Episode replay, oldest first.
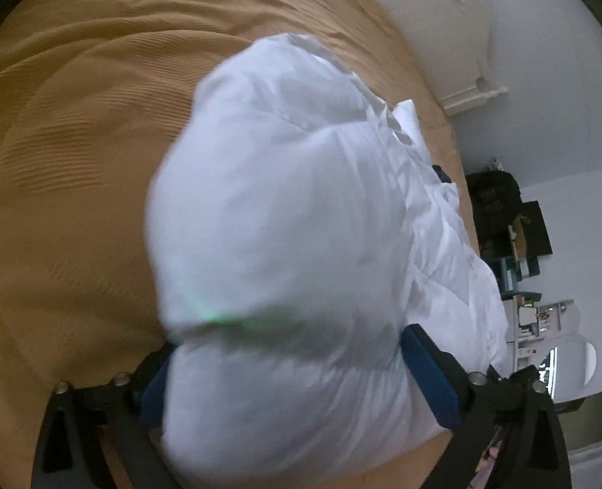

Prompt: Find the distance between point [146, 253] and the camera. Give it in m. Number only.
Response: 0.116

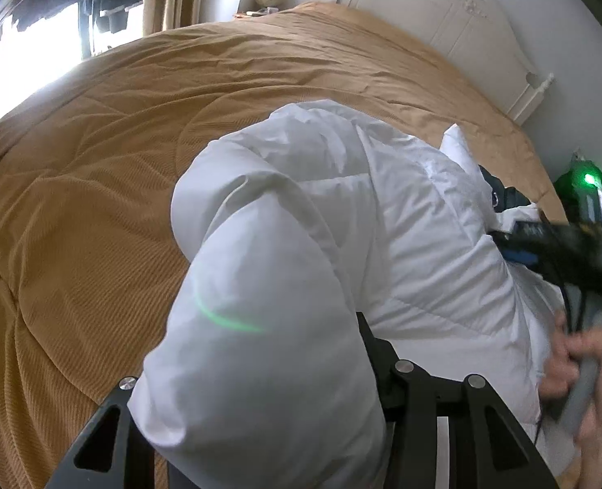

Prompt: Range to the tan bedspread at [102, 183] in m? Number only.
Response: 0.156

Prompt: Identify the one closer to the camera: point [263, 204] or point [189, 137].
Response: point [263, 204]

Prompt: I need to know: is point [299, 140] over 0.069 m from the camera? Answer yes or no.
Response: Yes

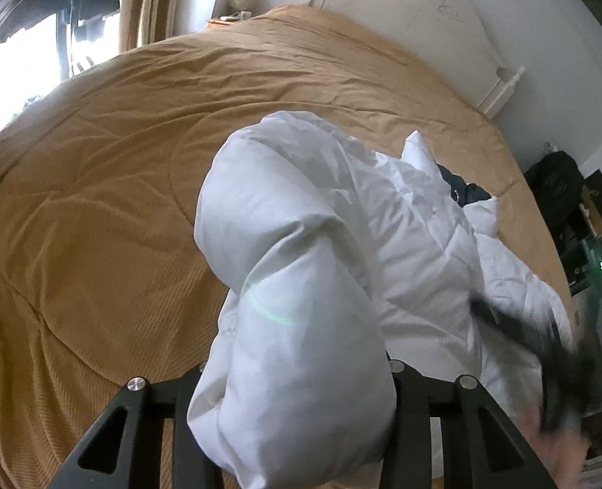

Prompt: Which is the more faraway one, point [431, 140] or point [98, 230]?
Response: point [431, 140]

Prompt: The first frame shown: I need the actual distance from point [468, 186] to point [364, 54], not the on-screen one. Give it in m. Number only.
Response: 1.362

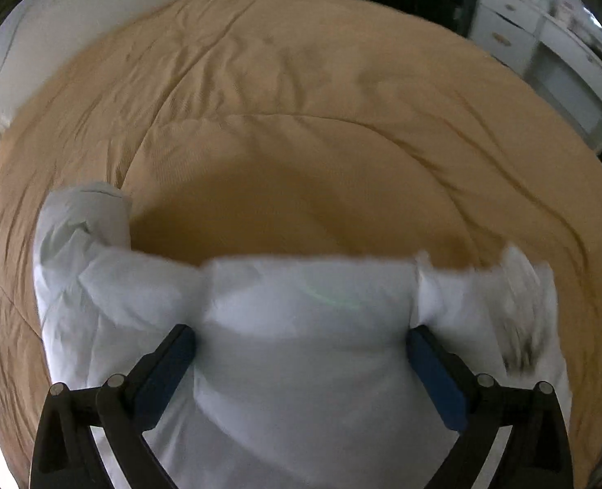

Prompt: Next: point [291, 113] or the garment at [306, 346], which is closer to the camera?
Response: garment at [306, 346]

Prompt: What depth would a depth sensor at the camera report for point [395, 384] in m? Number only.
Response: 0.092

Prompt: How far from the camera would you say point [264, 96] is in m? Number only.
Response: 0.229

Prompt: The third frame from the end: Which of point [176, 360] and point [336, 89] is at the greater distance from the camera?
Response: point [336, 89]

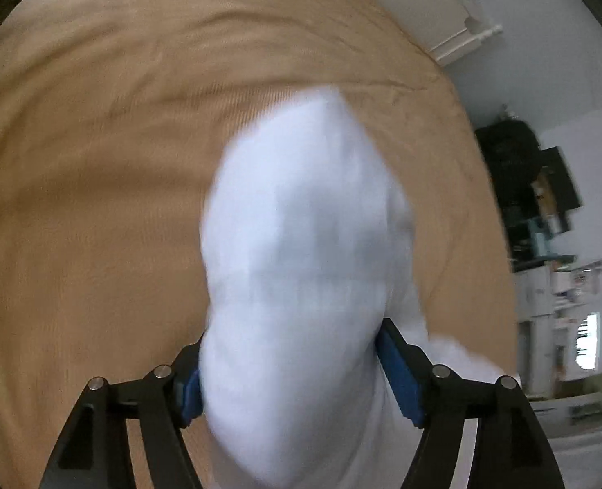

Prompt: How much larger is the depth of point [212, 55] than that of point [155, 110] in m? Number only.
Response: 0.030

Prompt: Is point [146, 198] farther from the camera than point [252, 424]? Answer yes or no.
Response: Yes

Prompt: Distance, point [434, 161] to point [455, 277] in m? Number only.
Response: 0.210

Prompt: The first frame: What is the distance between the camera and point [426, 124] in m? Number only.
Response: 0.697

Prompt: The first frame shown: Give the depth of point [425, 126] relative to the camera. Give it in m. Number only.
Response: 0.661

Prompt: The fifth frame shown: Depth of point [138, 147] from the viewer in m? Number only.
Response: 0.134

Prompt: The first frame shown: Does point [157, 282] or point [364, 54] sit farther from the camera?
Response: point [364, 54]

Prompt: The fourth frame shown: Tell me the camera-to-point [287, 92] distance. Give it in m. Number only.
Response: 0.229

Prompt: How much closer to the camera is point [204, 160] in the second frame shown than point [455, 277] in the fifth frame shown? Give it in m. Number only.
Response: 0.230

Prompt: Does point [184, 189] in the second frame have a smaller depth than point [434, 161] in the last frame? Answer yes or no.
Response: Yes

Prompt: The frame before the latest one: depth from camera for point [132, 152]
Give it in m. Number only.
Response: 0.226

